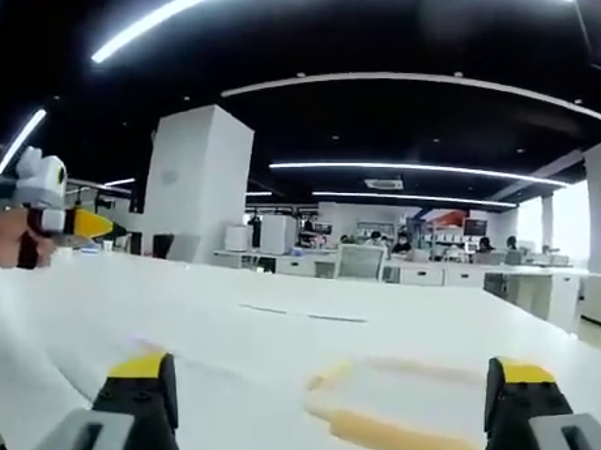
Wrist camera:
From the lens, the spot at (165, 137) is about 343.5 centimeters away.
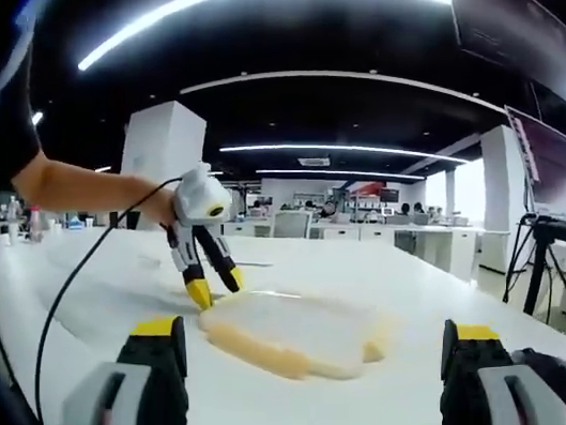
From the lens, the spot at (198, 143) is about 369.1 centimeters away.
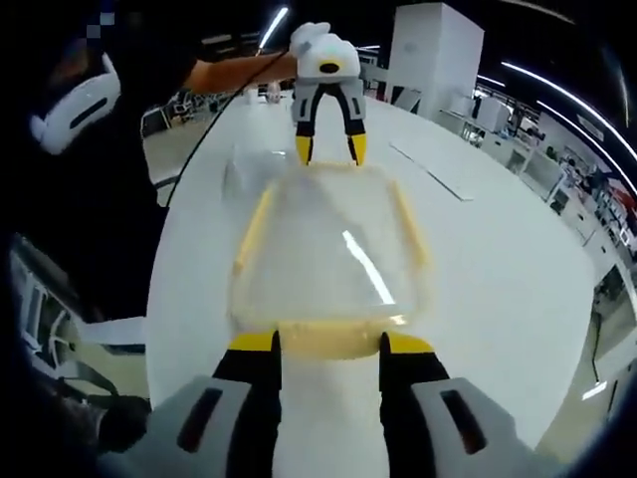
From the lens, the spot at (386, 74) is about 267.5 centimeters away.
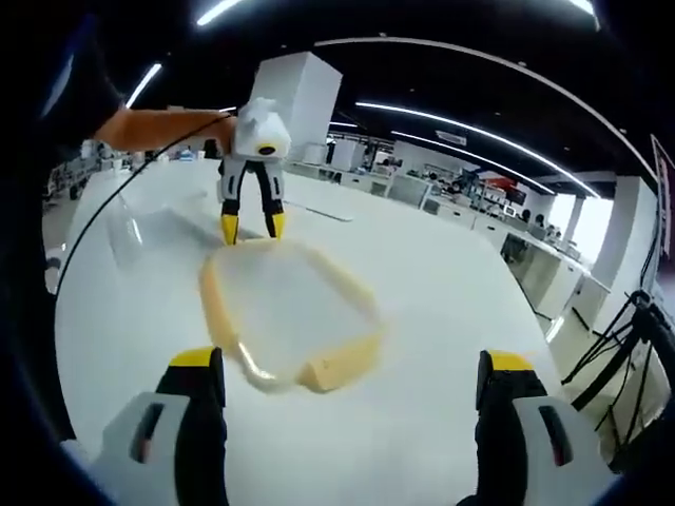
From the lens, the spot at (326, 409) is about 11.7 centimeters away.
